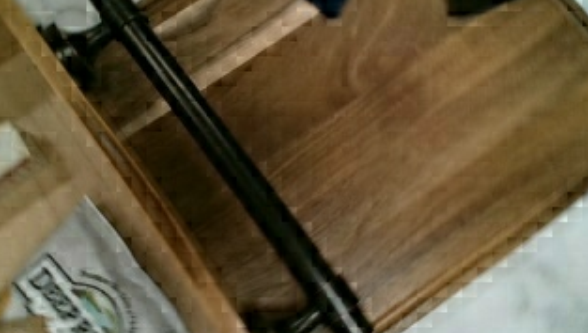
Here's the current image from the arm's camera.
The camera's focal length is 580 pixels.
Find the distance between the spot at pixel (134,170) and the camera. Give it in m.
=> 0.333 meters or so.
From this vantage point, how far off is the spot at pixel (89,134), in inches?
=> The spot at pixel (89,134) sits about 12.8 inches away.
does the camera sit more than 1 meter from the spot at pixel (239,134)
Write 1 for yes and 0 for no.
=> 0
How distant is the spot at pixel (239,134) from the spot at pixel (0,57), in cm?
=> approx 18.1 centimeters
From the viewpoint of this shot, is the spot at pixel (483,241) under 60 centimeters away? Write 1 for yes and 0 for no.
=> 1
